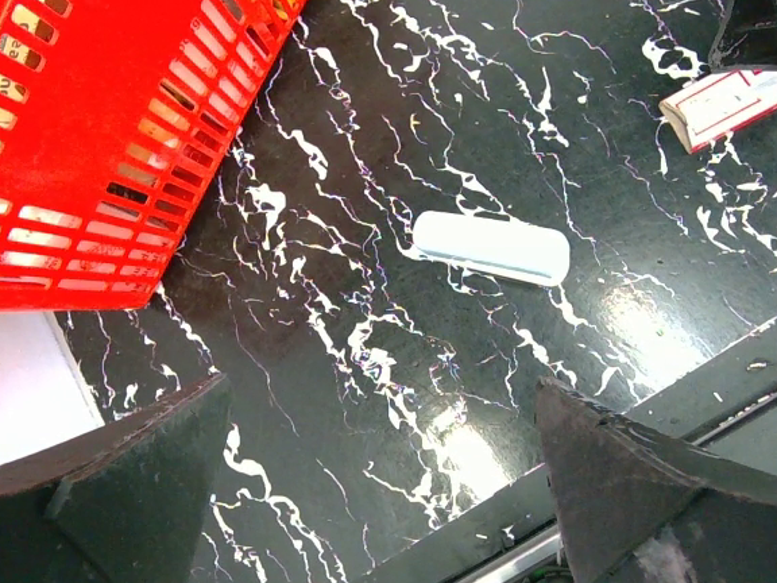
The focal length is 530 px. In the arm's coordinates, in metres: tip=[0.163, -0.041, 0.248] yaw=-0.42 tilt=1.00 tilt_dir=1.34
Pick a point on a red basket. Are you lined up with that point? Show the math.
Red basket: pixel (101, 105)
Where the gripper would land, going straight down: (474, 382)
Offset right in the picture ≈ -0.206 m
Offset up in the picture ≈ 0.162 m
Picture right, in the arm's axes = (cos(yaw), sin(yaw)) = (cos(-0.42), sin(-0.42)) = (0.913, -0.408)
Picture up, in the arm's axes = (-sin(yaw), cos(yaw)) = (0.408, 0.913)
Move = offset right × picture right + offset up × picture up = -0.206 × (0.913, -0.408) + 0.162 × (0.408, 0.913) = (-0.122, 0.232) m
New position = tip + move = (0.163, -0.041) + (-0.122, 0.232) = (0.041, 0.191) m
Length of the move = √((-0.122)² + 0.232²) = 0.262 m
Lined up (within 0.02 m)? 0.262 ≥ 0.02, so no
